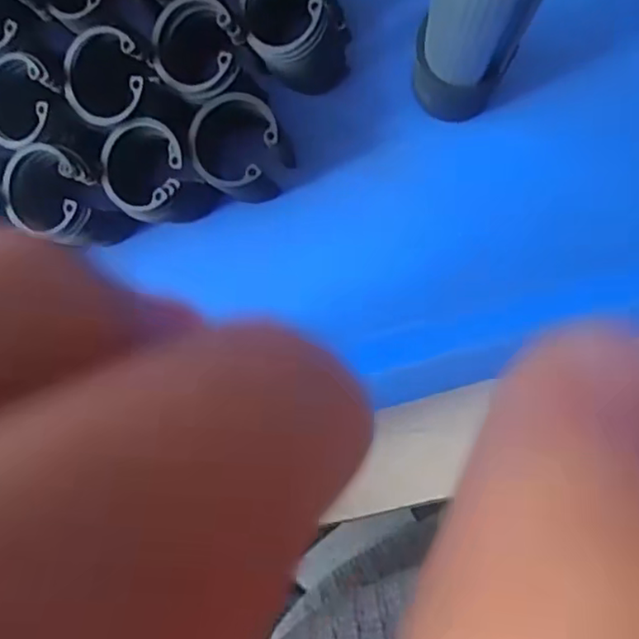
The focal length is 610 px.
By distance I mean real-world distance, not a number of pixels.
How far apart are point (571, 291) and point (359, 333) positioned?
95 mm

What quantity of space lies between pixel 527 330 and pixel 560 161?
0.249 feet

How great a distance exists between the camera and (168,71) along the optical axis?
0.786 ft

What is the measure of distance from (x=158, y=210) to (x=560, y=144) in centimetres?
17.3

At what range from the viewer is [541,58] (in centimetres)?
25.4

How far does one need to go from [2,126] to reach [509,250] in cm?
21.9

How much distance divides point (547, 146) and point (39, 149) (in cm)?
21.1

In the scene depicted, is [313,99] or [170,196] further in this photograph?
[313,99]

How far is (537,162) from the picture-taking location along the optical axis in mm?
262

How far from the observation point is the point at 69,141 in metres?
0.240

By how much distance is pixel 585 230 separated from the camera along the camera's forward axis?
26.3 cm

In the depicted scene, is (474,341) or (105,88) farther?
(474,341)

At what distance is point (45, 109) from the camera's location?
23.8cm

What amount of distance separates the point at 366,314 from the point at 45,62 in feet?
0.536

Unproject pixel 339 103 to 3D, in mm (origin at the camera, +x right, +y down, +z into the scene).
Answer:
(9, -95, 263)

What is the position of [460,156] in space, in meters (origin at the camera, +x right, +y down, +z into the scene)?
(0.063, -0.073, 0.266)

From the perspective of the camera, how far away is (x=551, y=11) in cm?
25.0

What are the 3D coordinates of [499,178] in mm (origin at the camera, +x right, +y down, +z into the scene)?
(80, -63, 266)

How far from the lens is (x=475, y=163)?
0.266 metres

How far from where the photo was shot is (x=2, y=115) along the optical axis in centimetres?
24.7
